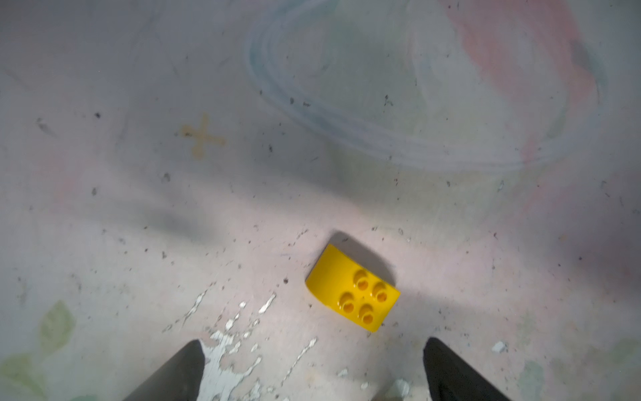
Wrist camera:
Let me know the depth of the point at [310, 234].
149 millimetres
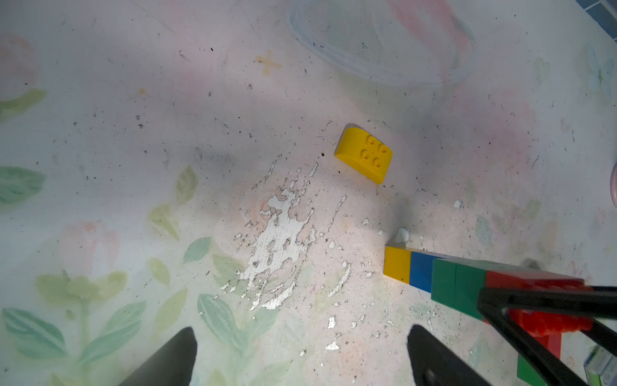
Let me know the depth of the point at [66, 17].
161 millimetres
